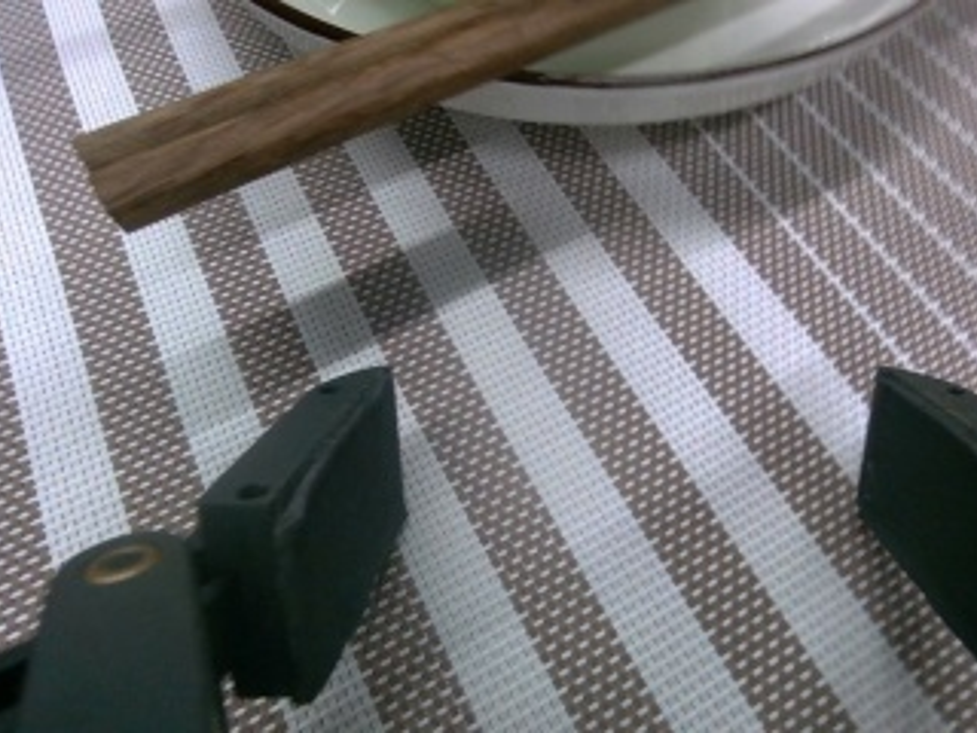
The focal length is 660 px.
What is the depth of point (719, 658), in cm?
9.5
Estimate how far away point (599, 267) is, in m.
0.12
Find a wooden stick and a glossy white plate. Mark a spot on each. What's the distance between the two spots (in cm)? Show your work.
Wooden stick: pixel (193, 148), depth ≈ 8.4 cm
Glossy white plate: pixel (706, 74), depth ≈ 10.4 cm
Gap across the image ≈ 7.3 cm
Depth gap = 10.4 − 8.4 = 2.0 cm
Distance = √(gap across the image² + depth gap²) = √(7.3² + 2.0²) = 7.6 cm
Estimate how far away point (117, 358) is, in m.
0.11
